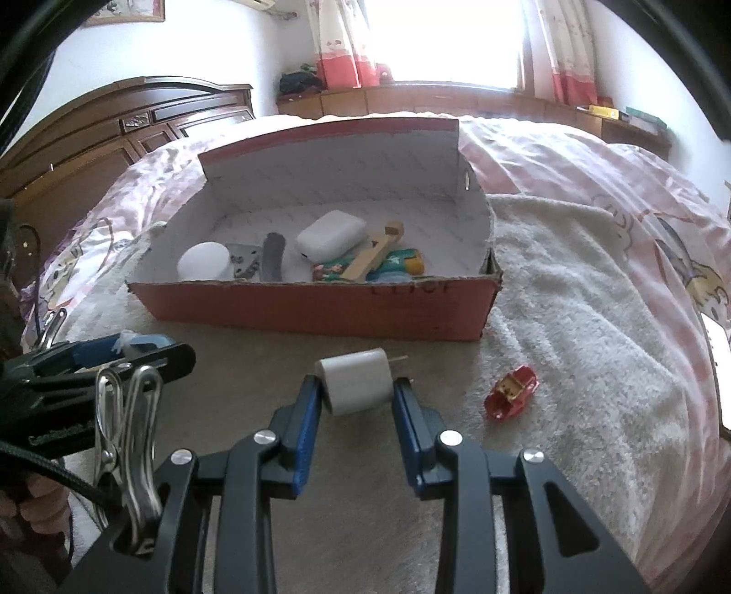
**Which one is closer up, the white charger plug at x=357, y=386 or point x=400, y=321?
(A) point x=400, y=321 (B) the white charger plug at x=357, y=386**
B

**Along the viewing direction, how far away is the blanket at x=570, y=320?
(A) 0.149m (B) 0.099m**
A

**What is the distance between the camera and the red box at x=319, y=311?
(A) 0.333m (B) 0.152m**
B

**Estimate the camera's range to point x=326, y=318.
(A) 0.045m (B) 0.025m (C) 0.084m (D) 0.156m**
D

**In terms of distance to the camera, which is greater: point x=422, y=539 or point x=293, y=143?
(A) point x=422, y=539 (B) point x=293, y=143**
B

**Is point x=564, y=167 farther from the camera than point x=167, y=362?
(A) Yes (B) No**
A

